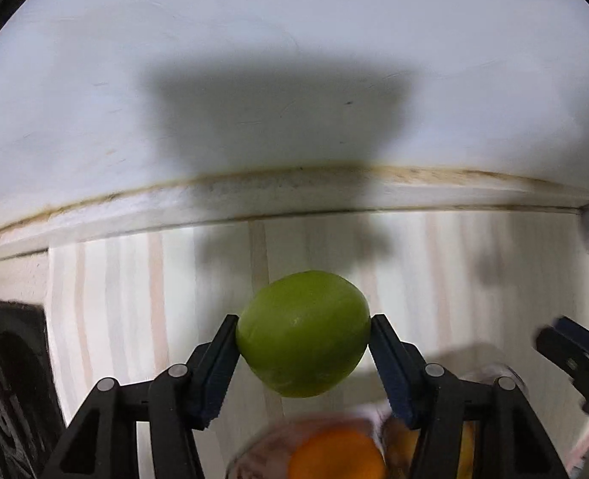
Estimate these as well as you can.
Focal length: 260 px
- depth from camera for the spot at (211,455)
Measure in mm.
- roughly 156 mm
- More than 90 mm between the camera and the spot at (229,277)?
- yes
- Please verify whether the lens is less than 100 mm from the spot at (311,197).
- no
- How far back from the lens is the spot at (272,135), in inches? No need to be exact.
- roughly 5 in
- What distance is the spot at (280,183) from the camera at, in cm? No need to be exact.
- roughly 17 cm
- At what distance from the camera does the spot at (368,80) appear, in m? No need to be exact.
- roughly 0.10 m
